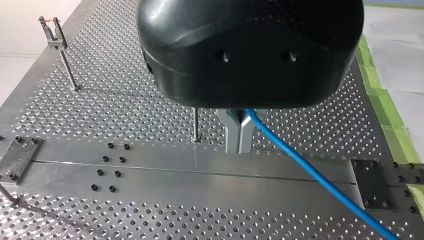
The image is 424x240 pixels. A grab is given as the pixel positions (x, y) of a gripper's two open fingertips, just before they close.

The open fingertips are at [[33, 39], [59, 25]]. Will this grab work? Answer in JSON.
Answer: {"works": true}

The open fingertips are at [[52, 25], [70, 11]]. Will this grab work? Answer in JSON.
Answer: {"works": false, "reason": "misses"}

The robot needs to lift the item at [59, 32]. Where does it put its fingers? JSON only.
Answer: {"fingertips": [[43, 41], [61, 25]]}

